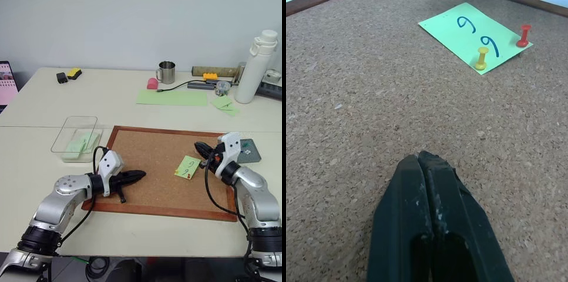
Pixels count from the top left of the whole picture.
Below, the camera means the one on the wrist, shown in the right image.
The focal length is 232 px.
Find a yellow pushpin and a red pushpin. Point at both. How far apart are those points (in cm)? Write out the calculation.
Yellow pushpin: pixel (481, 57), depth ~ 15.2 cm
Red pushpin: pixel (523, 36), depth ~ 16.8 cm
Difference in the image plane ~ 4.3 cm
Depth difference = 16.8 - 15.2 = 1.6 cm
Distance = sqrt(difference in the image plane**2 + depth difference**2) = sqrt(4.3**2 + 1.6**2) = 4.6 cm
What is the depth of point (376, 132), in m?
0.12
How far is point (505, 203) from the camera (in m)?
0.10
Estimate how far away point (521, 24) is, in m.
0.20
